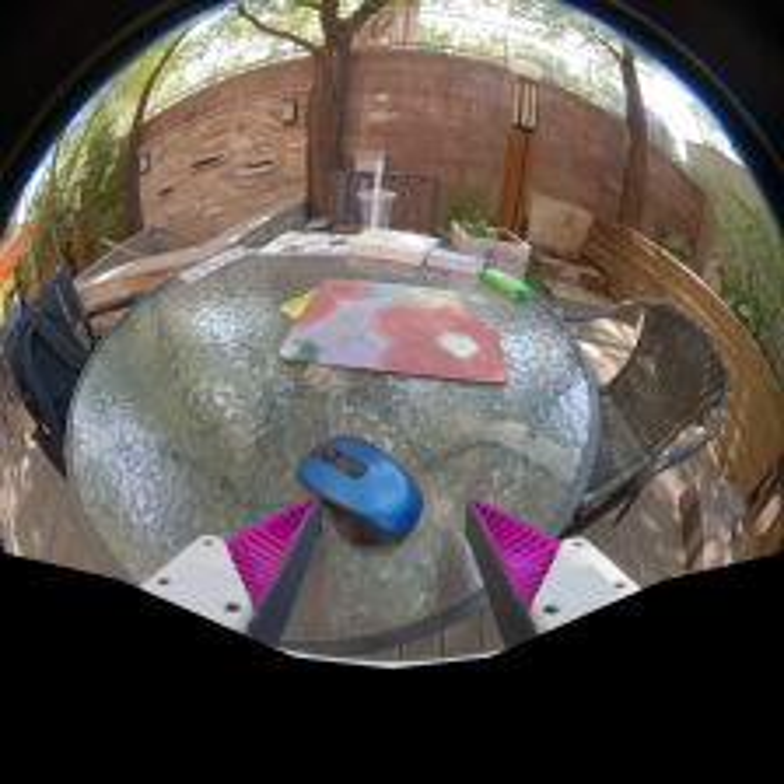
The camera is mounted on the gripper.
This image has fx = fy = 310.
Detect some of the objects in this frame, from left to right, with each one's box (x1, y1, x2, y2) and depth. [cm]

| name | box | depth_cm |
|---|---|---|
| floral mouse pad | [280, 280, 508, 382] | 37.1 |
| yellow sticky note | [280, 290, 315, 318] | 40.1 |
| blue computer mouse | [298, 438, 424, 546] | 19.0 |
| white book | [346, 228, 438, 266] | 53.0 |
| clear plastic cup | [357, 189, 396, 228] | 58.1 |
| white planter box | [452, 220, 532, 280] | 158.3 |
| green highlighter | [480, 266, 532, 301] | 48.2 |

